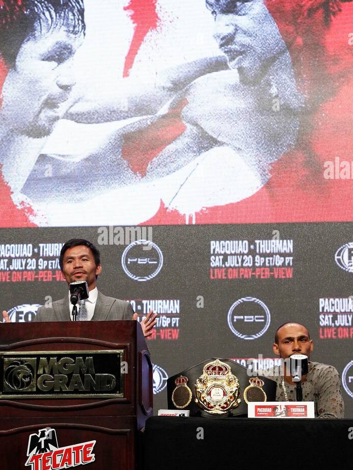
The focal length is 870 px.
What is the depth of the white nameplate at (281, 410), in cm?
312.5
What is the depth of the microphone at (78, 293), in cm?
309.2
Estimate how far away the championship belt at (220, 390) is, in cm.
328.5
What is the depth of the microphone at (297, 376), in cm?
329.7
